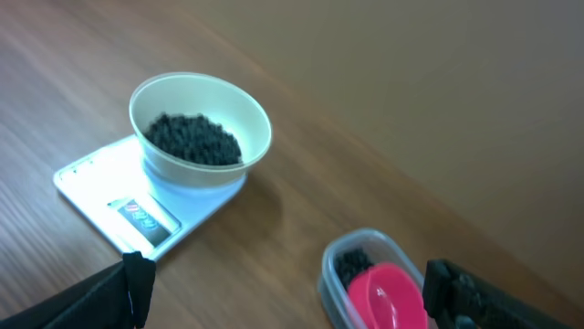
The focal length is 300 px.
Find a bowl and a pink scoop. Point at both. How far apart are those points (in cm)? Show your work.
Bowl: at (181, 92), depth ~ 40.2 cm
Pink scoop: at (384, 291), depth ~ 35.5 cm
Difference across the image ~ 36.2 cm
Depth difference = 40.2 - 35.5 = 4.7 cm
Straight-line distance = sqrt(difference across the image**2 + depth difference**2) = sqrt(36.2**2 + 4.7**2) = 36.5 cm
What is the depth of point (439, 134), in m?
0.547
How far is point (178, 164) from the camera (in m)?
0.302
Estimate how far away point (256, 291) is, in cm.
34.8
